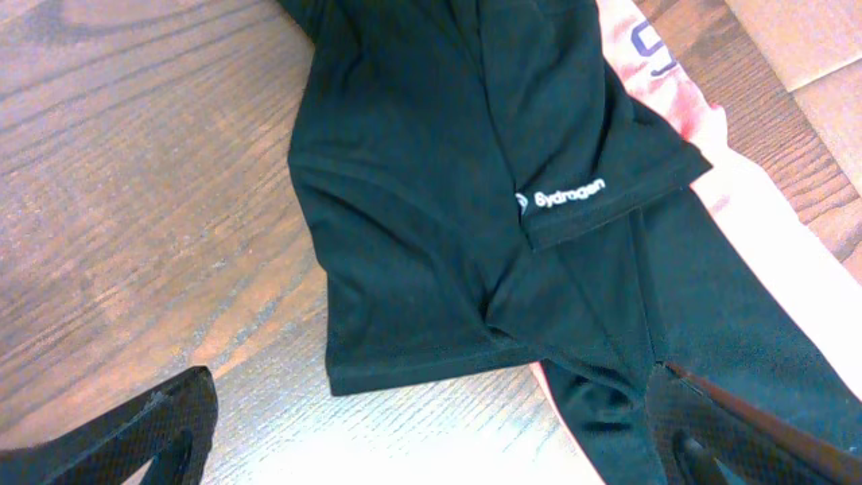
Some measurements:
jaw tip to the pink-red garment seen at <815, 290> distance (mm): 383
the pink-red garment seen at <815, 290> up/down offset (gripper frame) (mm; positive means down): 102
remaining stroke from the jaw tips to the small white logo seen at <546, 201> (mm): 214
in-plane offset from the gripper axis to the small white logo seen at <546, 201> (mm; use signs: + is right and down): (81, 29)
